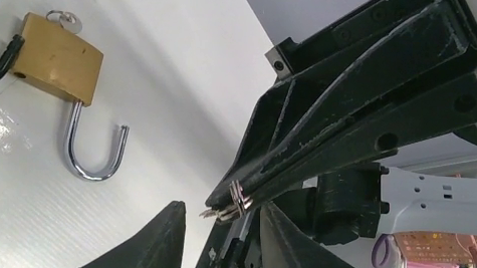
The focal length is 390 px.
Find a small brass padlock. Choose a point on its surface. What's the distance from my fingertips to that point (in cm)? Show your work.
Where the fingertips would meet: pixel (220, 208), depth ≈ 14.9 cm
Small brass padlock: pixel (57, 61), depth ≈ 30.4 cm
Ahead = object depth - fingertip depth = 30.4 - 14.9 = 15.5 cm
Right of the fingertips ≈ -13.1 cm
Down from the fingertips ≈ -9.5 cm
Distance = √(ahead² + right² + down²) = √(15.5² + (-13.1)² + (-9.5)²) = 22.4 cm
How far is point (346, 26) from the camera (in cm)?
17.8
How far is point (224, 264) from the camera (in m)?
0.444
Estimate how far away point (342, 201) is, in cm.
42.4
